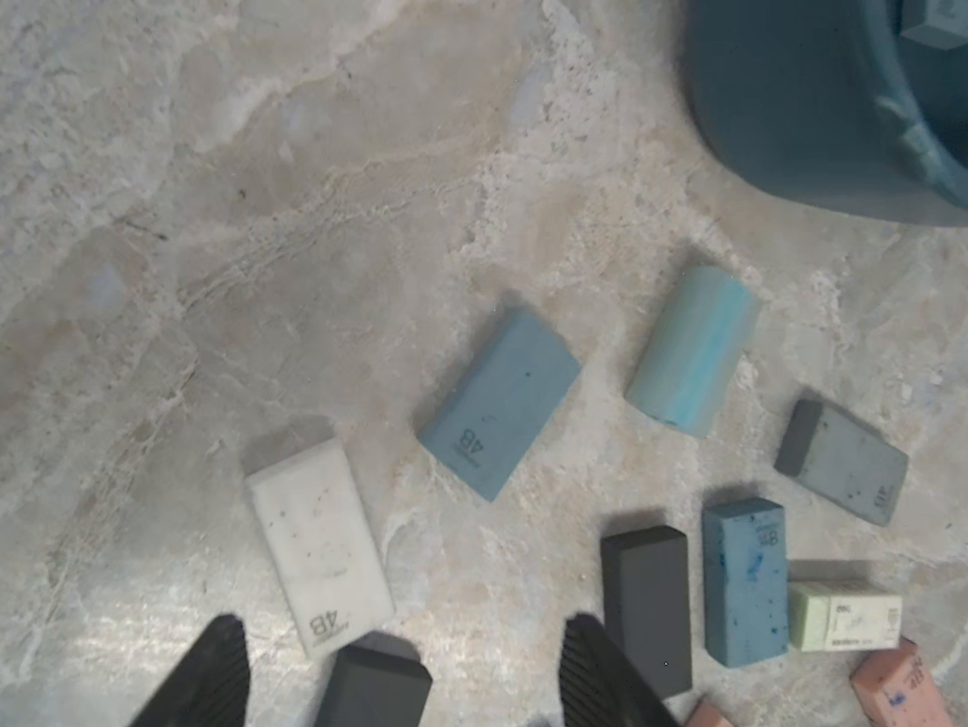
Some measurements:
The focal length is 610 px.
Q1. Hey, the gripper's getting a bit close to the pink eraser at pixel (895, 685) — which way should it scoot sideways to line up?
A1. right

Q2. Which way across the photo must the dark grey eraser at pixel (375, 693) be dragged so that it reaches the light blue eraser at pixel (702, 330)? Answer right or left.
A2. right

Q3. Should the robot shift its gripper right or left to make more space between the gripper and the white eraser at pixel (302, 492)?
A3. right

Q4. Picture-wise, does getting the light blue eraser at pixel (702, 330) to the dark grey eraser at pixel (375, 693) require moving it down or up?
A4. down

